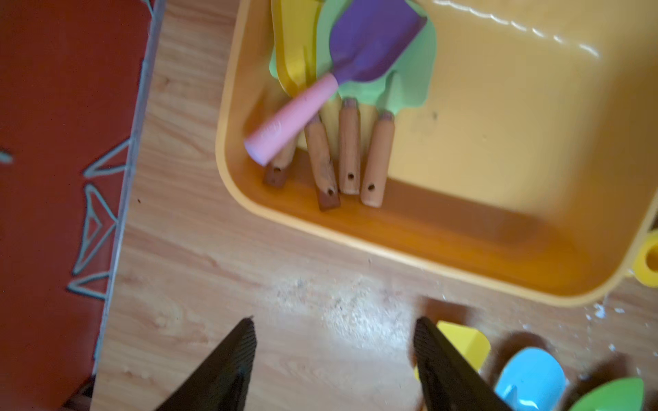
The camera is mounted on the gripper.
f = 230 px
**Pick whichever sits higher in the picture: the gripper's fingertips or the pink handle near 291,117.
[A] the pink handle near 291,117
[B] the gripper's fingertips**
[A]

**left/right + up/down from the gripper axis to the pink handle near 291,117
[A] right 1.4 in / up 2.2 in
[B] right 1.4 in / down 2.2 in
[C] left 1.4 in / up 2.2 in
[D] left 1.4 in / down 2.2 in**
[C]

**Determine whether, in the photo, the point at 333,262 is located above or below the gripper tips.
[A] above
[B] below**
[A]

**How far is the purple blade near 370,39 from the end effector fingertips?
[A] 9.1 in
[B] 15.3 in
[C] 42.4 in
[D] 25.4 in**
[A]

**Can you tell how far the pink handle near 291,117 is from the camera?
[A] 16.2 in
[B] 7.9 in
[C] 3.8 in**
[B]

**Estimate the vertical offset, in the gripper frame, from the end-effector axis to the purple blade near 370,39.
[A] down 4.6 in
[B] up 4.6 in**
[B]

